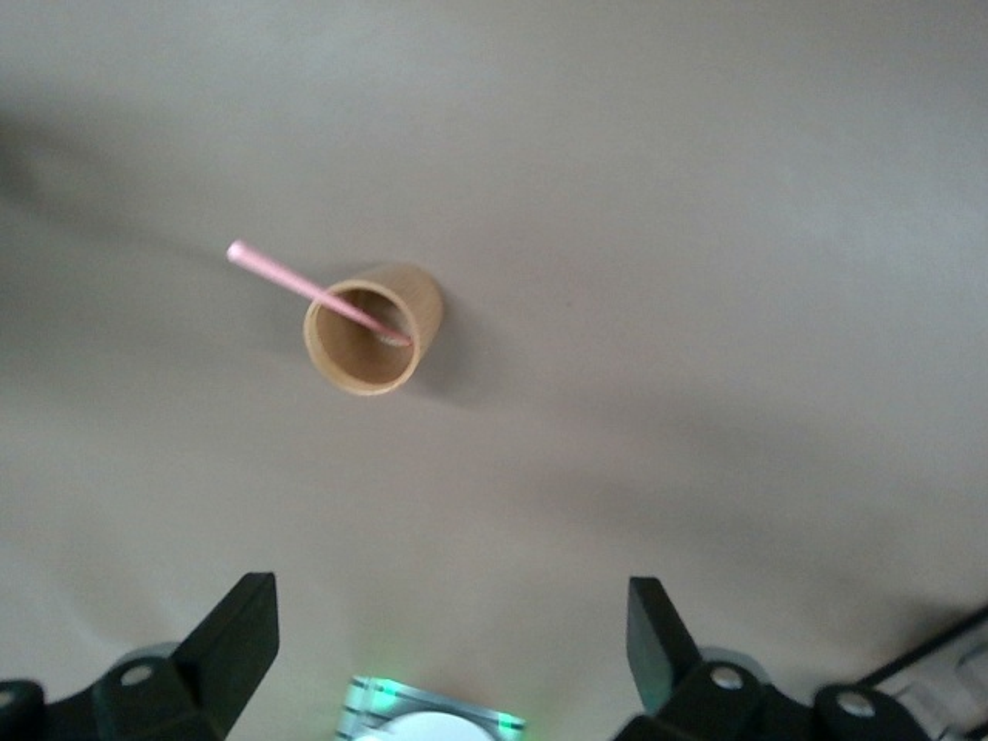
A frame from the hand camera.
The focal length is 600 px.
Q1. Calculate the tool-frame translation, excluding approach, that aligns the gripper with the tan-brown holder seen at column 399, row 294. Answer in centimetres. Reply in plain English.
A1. It's 5.5 centimeters left and 8.5 centimeters up in the gripper's frame.

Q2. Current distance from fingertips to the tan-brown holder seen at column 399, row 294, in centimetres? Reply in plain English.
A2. 28.1 centimeters, roughly.

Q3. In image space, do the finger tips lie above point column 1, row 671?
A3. Yes.

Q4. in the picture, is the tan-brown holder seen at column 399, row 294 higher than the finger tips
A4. Yes.

